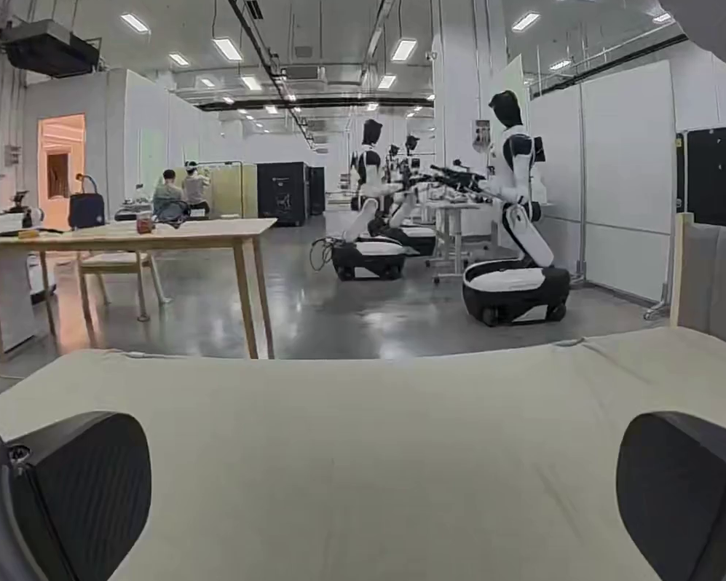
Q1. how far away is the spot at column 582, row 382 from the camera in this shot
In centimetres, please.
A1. Estimated at 91.2 cm.

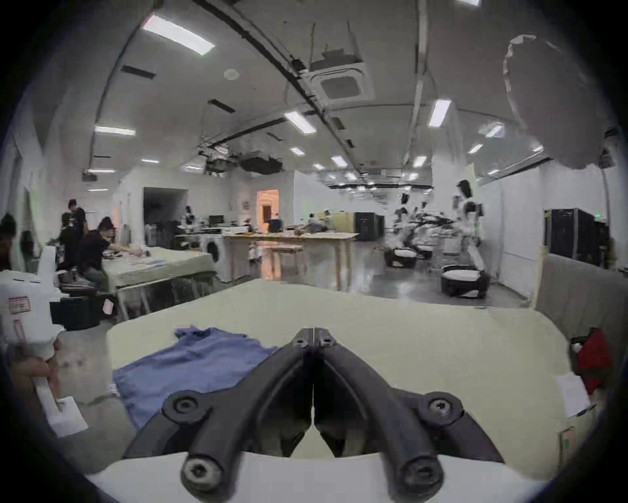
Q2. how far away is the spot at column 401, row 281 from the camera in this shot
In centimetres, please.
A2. Estimated at 275.4 cm.

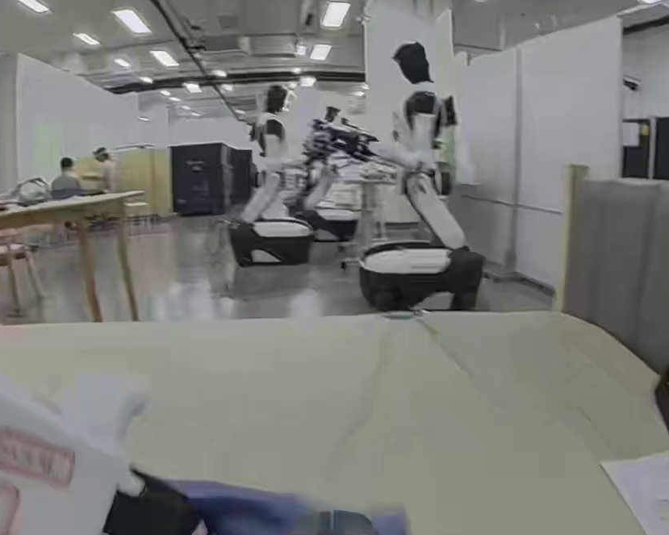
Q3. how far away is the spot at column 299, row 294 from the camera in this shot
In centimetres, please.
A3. Estimated at 305.6 cm.

